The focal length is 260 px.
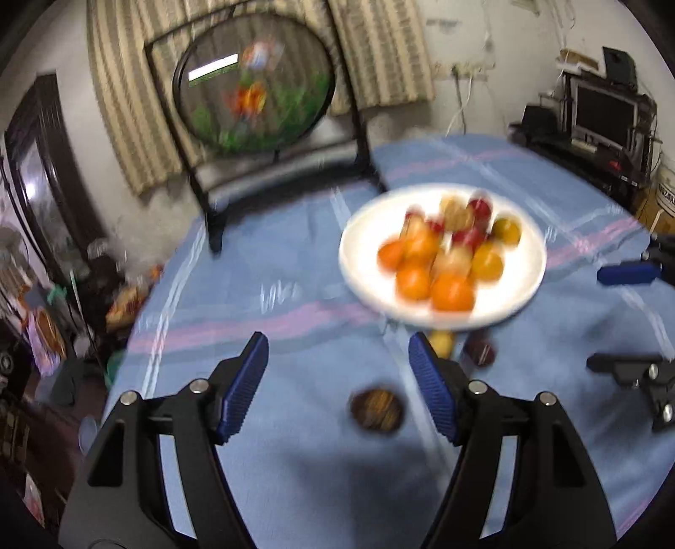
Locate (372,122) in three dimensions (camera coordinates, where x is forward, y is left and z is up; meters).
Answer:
(1.020, -0.156, 0.645)

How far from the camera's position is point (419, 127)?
1045 mm

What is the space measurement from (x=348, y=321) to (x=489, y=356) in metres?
0.144

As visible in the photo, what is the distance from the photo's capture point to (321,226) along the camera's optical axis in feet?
1.396

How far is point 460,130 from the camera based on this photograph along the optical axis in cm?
103.3

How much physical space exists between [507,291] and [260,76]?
49.9 centimetres

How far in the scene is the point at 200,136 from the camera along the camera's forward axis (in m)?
0.384

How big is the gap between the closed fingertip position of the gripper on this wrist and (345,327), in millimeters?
131

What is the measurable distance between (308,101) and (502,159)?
43.2 centimetres

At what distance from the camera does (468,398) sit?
64 mm

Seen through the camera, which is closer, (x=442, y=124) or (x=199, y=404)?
(x=199, y=404)

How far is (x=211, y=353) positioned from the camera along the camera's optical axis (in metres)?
0.265

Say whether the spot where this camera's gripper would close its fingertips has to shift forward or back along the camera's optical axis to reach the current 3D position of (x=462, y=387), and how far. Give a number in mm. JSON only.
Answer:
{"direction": "back", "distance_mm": 61}

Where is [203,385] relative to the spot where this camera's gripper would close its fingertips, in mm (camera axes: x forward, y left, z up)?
(-60, 44, -4)

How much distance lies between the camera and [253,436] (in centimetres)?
18.7

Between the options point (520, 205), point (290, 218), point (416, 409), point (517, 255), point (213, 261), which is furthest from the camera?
point (290, 218)

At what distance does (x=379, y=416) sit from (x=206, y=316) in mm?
261

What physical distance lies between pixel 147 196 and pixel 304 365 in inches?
51.42

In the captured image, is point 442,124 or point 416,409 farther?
point 442,124

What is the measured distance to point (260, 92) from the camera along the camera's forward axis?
14.63 inches

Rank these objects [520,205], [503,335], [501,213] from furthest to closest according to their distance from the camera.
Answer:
[520,205], [501,213], [503,335]

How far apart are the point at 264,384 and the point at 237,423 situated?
6.90 inches

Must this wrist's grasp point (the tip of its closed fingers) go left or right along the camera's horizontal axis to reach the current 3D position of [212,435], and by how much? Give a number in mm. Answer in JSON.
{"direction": "left", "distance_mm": 36}

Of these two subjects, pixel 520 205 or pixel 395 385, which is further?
pixel 520 205

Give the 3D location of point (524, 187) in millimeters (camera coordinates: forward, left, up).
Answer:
(372, -347, 149)

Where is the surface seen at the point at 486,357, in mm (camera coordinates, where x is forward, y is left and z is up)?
(183, -125, -75)

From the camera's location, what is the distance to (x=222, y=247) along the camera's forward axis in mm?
458
